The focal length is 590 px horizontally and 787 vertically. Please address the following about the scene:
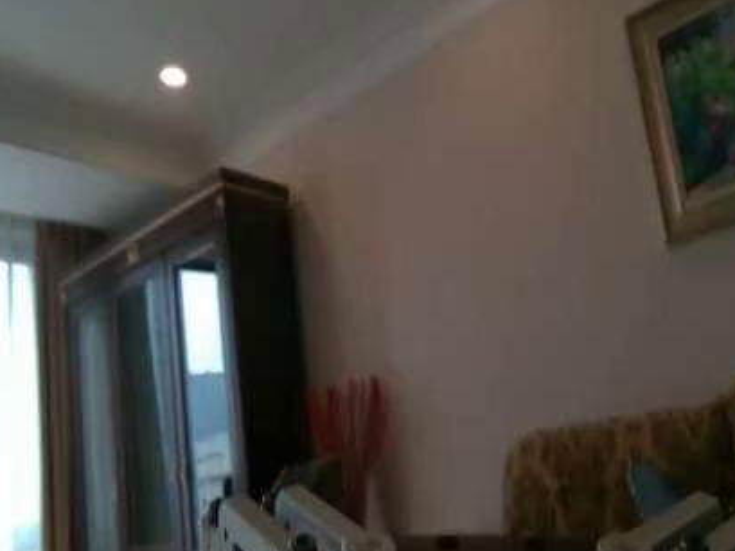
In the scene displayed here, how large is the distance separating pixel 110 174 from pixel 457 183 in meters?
1.941

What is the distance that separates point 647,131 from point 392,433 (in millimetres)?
1440

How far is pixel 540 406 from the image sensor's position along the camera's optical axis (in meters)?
2.201

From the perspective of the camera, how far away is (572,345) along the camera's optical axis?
2140mm

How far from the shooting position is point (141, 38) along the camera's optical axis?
280.9 cm

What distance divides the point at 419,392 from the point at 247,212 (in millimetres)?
1089

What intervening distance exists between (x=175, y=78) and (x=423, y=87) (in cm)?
128.9

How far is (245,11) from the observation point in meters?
2.722

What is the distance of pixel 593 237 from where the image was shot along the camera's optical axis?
211.6 centimetres

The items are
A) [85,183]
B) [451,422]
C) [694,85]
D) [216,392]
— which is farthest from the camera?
[85,183]

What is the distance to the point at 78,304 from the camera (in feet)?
12.196

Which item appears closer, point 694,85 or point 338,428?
point 694,85

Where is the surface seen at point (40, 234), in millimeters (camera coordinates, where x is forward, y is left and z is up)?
(3899, 1989, 192)

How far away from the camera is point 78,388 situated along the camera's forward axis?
3.660m

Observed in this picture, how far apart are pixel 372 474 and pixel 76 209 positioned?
2.209 meters

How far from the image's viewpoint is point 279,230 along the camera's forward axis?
3.103 metres

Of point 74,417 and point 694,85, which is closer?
point 694,85

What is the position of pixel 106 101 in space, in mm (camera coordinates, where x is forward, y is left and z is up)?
(3198, 1314, 671)

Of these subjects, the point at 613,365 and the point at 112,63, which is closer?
the point at 613,365

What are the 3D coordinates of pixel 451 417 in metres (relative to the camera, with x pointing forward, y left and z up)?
(2.454, -0.365, -0.450)

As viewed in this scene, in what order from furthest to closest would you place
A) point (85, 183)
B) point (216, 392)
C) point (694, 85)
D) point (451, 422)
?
point (85, 183), point (216, 392), point (451, 422), point (694, 85)

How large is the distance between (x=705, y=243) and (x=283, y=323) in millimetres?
1934

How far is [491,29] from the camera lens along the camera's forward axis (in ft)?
8.087
